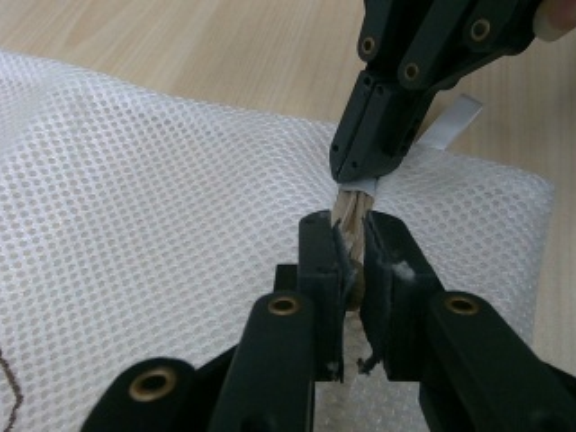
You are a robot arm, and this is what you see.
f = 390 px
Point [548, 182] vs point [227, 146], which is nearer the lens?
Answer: Point [548, 182].
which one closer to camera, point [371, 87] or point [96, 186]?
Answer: Point [371, 87].
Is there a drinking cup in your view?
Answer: No, there isn't
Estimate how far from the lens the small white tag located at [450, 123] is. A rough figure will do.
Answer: About 155 mm.
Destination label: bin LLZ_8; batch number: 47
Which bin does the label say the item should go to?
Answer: Bin LLZ_8
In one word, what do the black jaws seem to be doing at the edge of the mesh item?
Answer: Gripping
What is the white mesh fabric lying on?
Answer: A light wood-look surface
